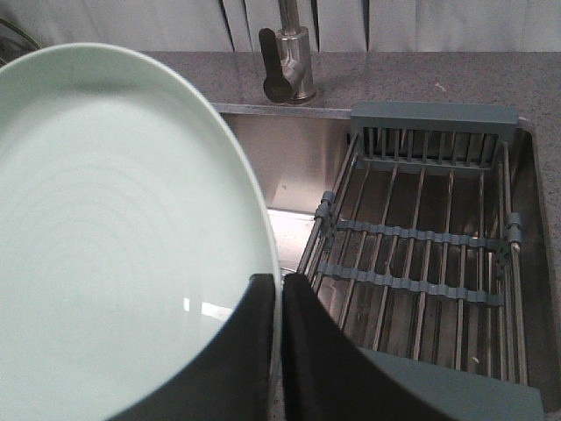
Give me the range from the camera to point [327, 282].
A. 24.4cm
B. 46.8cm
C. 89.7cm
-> B.
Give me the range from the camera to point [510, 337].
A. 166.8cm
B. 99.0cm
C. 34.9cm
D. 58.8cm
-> C.
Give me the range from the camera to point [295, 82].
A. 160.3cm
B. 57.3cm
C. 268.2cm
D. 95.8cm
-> B.
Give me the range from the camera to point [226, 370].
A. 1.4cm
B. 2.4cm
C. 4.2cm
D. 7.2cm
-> D.
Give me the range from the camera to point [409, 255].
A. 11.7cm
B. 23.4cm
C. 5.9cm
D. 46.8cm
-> D.
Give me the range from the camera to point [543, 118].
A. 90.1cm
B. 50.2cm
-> B.
